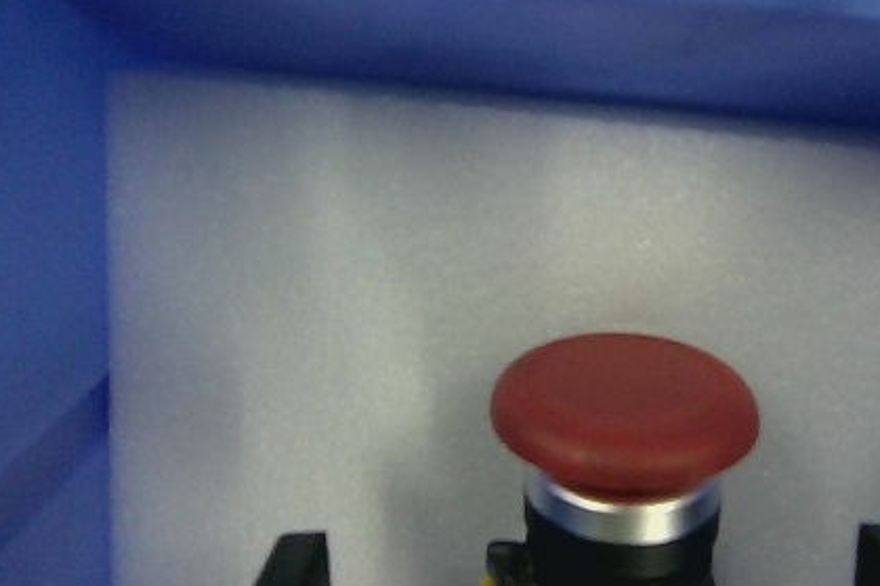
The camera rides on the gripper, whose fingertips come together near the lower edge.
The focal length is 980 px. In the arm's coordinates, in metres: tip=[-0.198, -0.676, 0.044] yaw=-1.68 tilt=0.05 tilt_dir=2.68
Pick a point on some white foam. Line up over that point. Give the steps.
White foam: pixel (337, 261)
Spot straight below the gripper: (588, 561)
Error right in the image ≈ -0.041 m
Error up in the image ≈ 0.049 m
Image right, in the arm's axes = (cos(yaw), sin(yaw)) = (cos(-1.68), sin(-1.68)) = (-0.109, -0.994)
Image up, in the arm's axes = (-sin(yaw), cos(yaw)) = (0.994, -0.109)
Move = error right × image right + error up × image up = -0.041 × (-0.109, -0.994) + 0.049 × (0.994, -0.109) = (0.053, 0.035) m
Target = tip + move = (-0.198, -0.676) + (0.053, 0.035) = (-0.145, -0.641) m
Distance to move = √(0.053² + 0.035²) = 0.064 m
Lined up to begin with (within 0.02 m)? 0.064 ≥ 0.02, so no
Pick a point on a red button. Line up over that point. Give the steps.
Red button: pixel (622, 414)
Spot straight below the gripper: (588, 561)
Error right in the image ≈ 0.005 m
Error up in the image ≈ 0.030 m
Image right, in the arm's axes = (cos(yaw), sin(yaw)) = (cos(-1.68), sin(-1.68)) = (-0.109, -0.994)
Image up, in the arm's axes = (-sin(yaw), cos(yaw)) = (0.994, -0.109)
Move = error right × image right + error up × image up = 0.005 × (-0.109, -0.994) + 0.030 × (0.994, -0.109) = (0.029, -0.008) m
Target = tip + move = (-0.198, -0.676) + (0.029, -0.008) = (-0.169, -0.684) m
Distance to move = √(0.029² + (-0.008)²) = 0.030 m
Lined up to begin with (within 0.02 m)? 0.030 ≥ 0.02, so no
